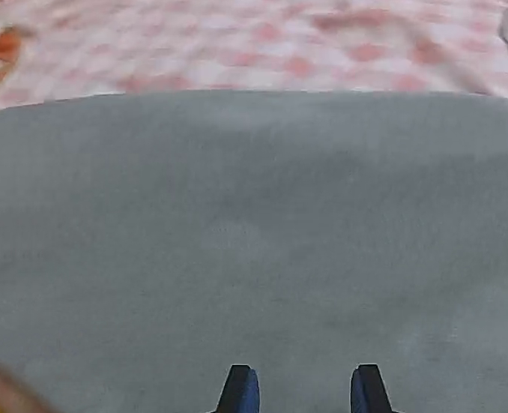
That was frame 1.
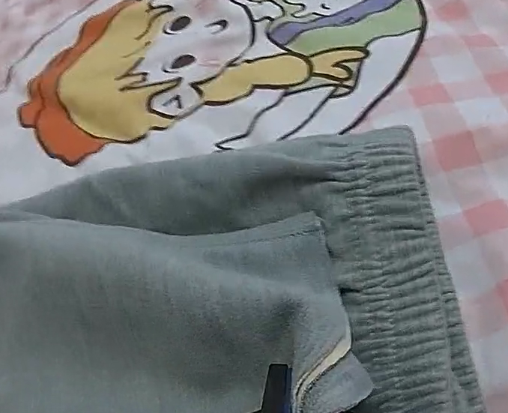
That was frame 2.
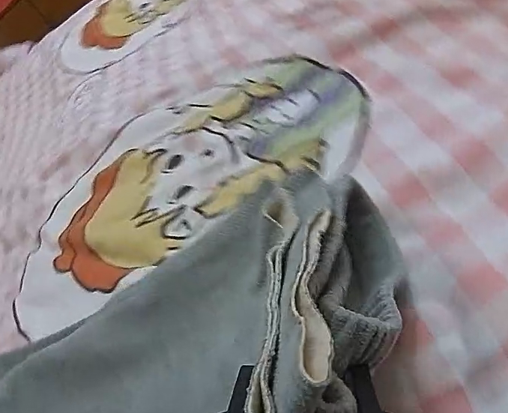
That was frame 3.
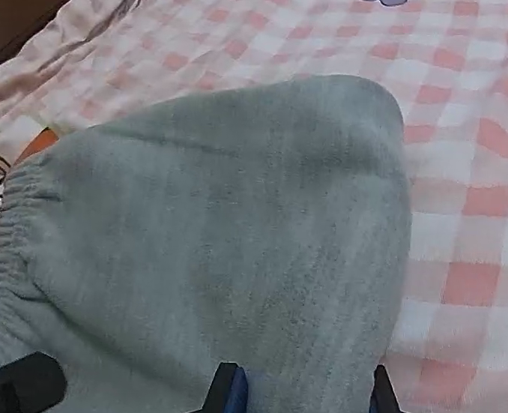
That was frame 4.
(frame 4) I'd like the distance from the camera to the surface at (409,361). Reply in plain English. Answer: The camera is separated from the surface at (409,361) by 0.119 m.
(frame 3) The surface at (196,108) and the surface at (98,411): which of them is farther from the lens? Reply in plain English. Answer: Of the surface at (196,108) and the surface at (98,411), the one sitting further away is the surface at (196,108).
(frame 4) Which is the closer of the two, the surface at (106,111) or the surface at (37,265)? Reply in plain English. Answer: Of the surface at (106,111) and the surface at (37,265), the camera is closer to the surface at (37,265).
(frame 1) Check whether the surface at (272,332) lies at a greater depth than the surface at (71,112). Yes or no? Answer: No
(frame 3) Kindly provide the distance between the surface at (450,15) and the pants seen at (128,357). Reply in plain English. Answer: The surface at (450,15) and the pants seen at (128,357) are 0.308 m apart.
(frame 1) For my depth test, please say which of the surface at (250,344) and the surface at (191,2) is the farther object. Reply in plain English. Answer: For the surface at (250,344) versus the surface at (191,2), the deeper object is the surface at (191,2).
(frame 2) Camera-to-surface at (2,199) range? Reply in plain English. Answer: From the look of it, the surface at (2,199) is 0.250 m from the camera.
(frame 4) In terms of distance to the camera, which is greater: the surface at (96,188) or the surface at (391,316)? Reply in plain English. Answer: Ranking the surface at (96,188) and the surface at (391,316) by depth, the farther comes out as the surface at (96,188).
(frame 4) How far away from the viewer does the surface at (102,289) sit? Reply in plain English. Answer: The surface at (102,289) sits 0.141 m from the camera.
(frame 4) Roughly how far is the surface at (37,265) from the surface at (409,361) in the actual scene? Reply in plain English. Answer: The surface at (409,361) lies at a distance from the surface at (37,265) of about 0.129 m.
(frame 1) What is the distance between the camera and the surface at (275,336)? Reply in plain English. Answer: The range from the camera to the surface at (275,336) is 0.157 m.
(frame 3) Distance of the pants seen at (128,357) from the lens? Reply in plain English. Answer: The pants seen at (128,357) appear at a camera distance of 0.205 m.
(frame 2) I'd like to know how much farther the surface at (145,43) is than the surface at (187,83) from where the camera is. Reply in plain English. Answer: Behind the surface at (187,83), at a greater camera distance, sits the surface at (145,43), by 0.042 m.
